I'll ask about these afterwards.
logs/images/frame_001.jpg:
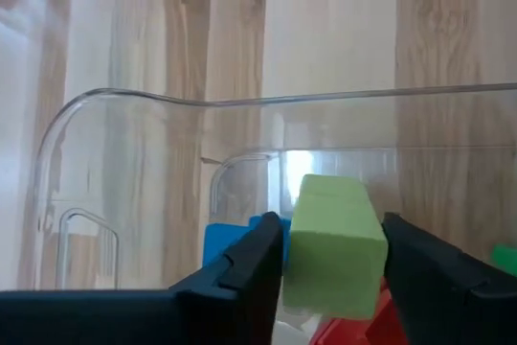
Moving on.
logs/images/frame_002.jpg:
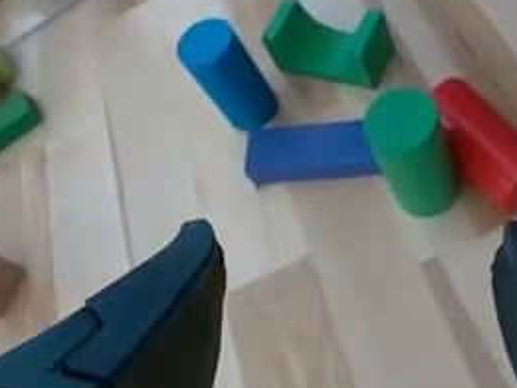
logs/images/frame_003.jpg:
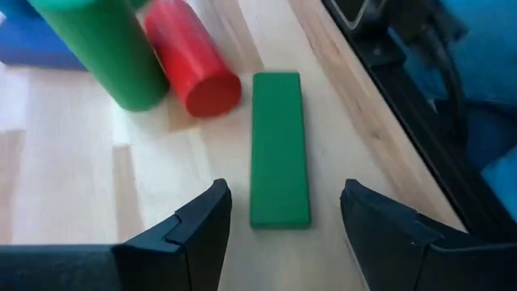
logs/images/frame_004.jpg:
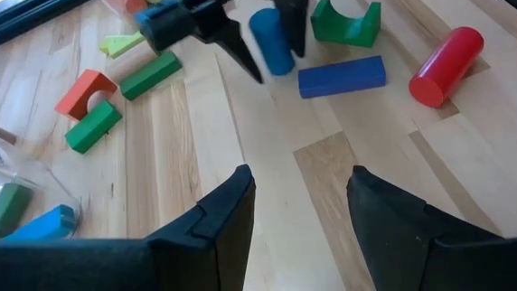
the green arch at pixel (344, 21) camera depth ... 29.3 cm.
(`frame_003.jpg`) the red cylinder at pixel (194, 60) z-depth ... 11.5 cm.
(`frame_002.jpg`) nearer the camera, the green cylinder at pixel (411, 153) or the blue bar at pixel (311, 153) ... The green cylinder.
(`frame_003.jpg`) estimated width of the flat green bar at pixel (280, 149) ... 2.2 cm.
